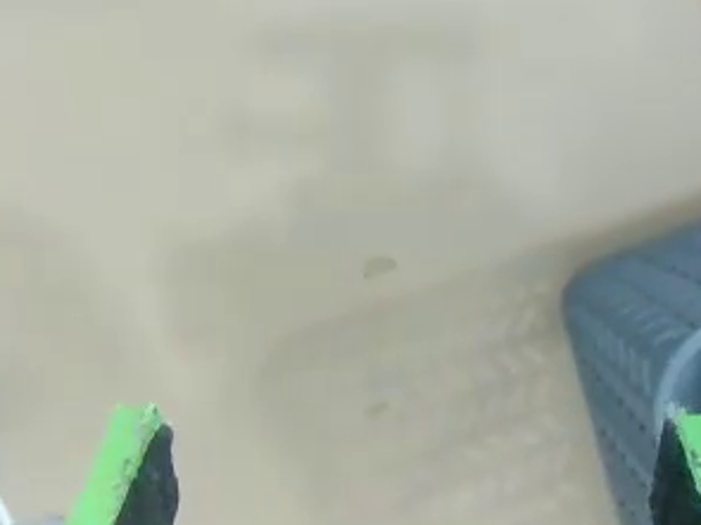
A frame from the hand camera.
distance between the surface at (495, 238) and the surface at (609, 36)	9.3 centimeters
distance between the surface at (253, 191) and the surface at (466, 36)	10.1 centimeters
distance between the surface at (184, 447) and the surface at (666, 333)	20.4 centimeters
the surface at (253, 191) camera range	33.1 centimeters
